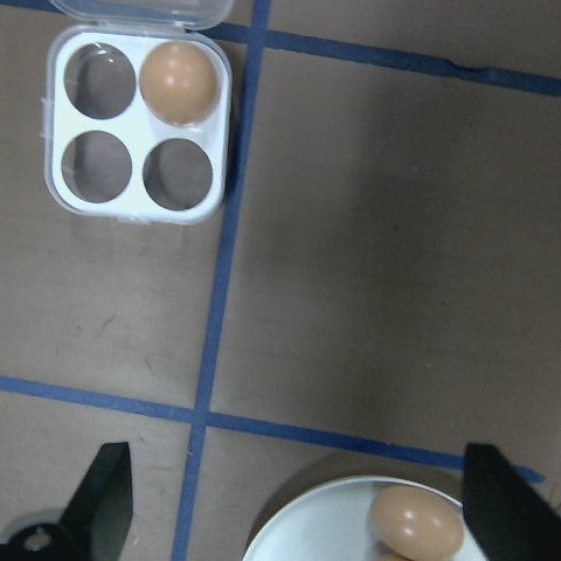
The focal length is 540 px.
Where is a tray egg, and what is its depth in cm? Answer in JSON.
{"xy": [179, 83], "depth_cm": 27.4}
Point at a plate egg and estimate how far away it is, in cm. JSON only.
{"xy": [415, 524], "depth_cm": 32.4}
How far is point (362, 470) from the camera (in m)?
0.356
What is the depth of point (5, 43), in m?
0.329
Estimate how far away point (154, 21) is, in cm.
32.0
